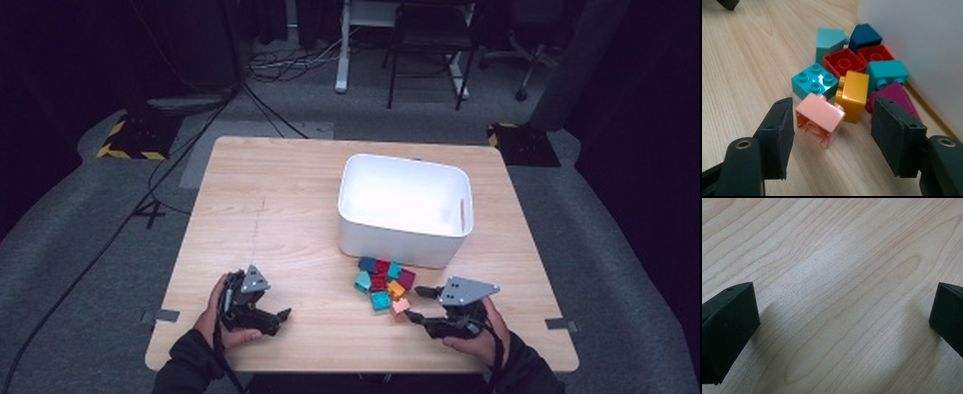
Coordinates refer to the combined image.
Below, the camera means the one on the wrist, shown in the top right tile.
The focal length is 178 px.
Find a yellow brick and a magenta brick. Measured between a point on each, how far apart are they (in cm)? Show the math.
Yellow brick: at (853, 95), depth ≈ 13.7 cm
Magenta brick: at (892, 95), depth ≈ 14.6 cm
Gap in the image plane ≈ 3.4 cm
Depth gap = 14.6 − 13.7 = 0.9 cm
Distance = √(gap in the image plane² + depth gap²) = √(3.4² + 0.9²) = 3.5 cm
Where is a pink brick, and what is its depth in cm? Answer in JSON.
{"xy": [820, 119], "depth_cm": 12.5}
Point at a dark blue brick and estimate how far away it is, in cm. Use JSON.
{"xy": [865, 37], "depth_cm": 18.3}
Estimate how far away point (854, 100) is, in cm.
13.4
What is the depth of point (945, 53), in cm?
13.1
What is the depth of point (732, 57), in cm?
19.8
